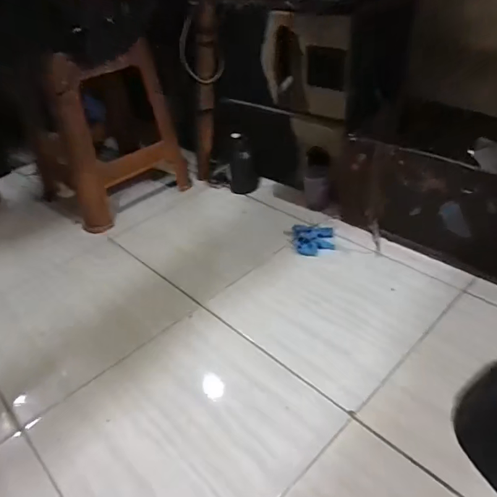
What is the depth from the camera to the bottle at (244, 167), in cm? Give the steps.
Opposite edges: (242, 134), (245, 194)
True span parallel to the image plane ≈ 18.1 cm
Span in the image = √((245 − 242)² + (194 − 134)²) = 60 px
Focal length ≈ 430 px
Depth = focal length × true span ÷ span in the image = 430 × 18.1 ÷ 60 = 129.7 cm
